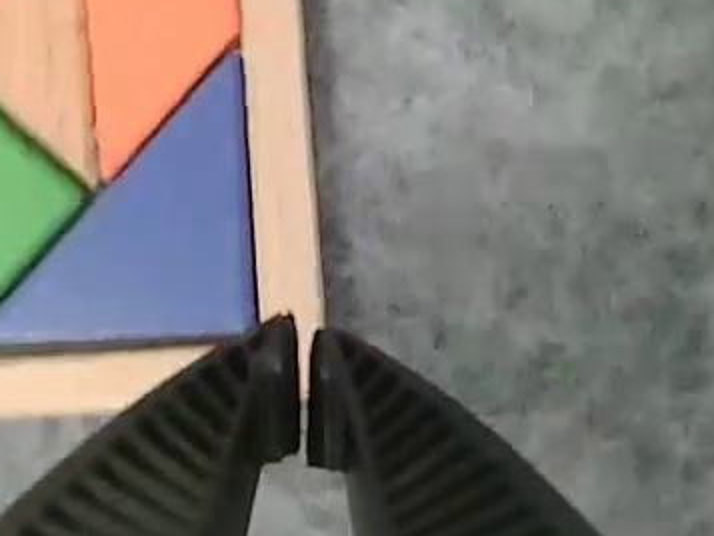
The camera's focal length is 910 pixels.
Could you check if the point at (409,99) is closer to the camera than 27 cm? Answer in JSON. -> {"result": true}
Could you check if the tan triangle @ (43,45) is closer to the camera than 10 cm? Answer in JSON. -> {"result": false}
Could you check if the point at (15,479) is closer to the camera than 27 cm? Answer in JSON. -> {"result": true}
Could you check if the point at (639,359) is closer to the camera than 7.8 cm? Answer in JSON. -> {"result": false}
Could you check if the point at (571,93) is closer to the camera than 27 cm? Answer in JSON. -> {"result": true}
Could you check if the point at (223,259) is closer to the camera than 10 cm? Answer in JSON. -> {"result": false}
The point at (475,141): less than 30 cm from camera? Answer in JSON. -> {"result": true}
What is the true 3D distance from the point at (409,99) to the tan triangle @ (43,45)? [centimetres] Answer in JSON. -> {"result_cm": 6.4}
